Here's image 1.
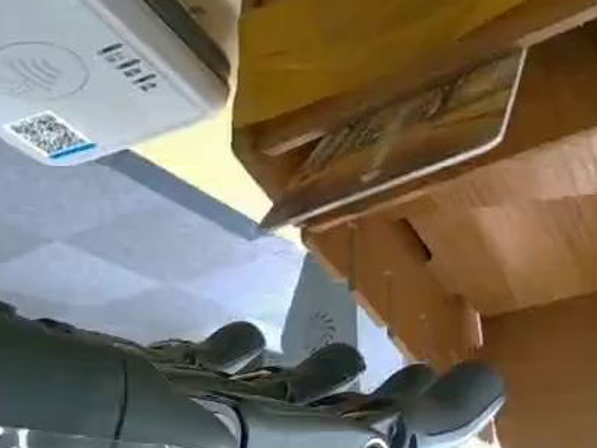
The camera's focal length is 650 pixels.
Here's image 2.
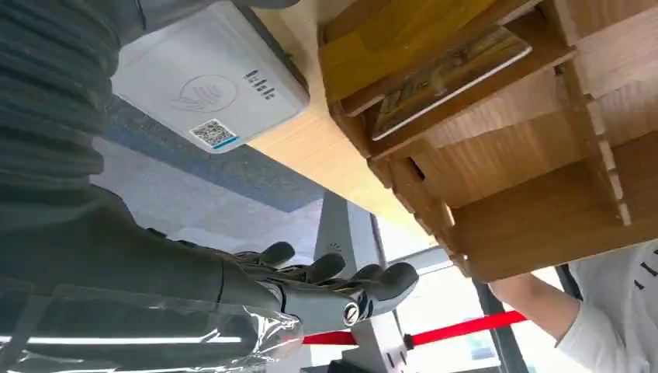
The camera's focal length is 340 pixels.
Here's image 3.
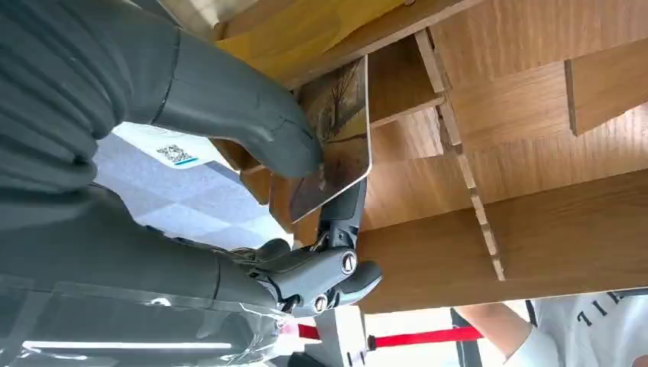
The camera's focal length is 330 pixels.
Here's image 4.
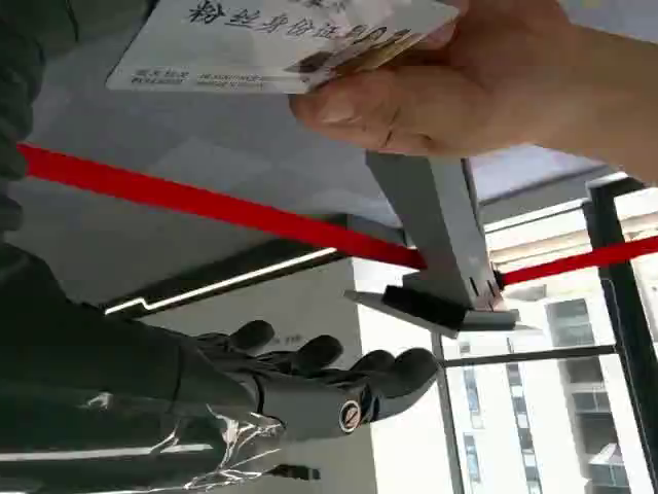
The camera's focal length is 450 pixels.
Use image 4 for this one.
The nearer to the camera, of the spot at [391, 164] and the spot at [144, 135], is the spot at [391, 164].
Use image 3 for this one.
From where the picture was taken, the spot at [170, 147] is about 238 mm away.
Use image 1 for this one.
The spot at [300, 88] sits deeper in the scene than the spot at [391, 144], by 42 mm.
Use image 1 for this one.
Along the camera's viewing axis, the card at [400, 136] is 134 mm out.
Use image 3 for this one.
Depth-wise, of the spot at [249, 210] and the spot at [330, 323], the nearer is the spot at [330, 323].
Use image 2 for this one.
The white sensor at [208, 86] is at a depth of 188 mm.
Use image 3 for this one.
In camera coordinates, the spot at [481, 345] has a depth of 2931 mm.
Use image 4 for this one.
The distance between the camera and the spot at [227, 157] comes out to 2309 mm.
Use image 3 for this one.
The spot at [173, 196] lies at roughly 2096 mm from the camera.
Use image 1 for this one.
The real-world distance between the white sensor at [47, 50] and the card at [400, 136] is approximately 123 mm.
